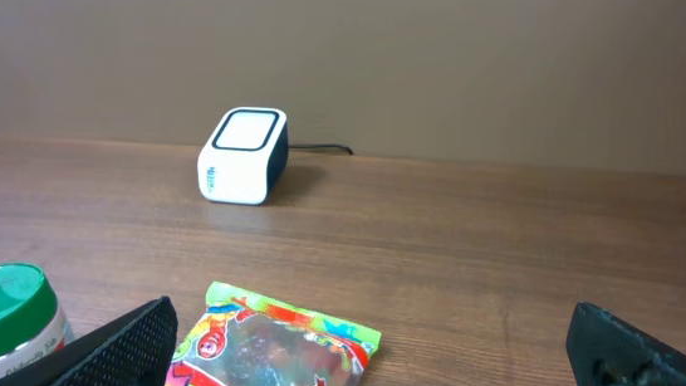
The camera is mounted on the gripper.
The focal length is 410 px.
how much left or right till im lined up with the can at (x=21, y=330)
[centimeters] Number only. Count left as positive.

20.6

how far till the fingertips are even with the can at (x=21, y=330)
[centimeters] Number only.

10.4

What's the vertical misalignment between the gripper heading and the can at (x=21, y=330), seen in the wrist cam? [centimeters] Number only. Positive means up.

-11.3

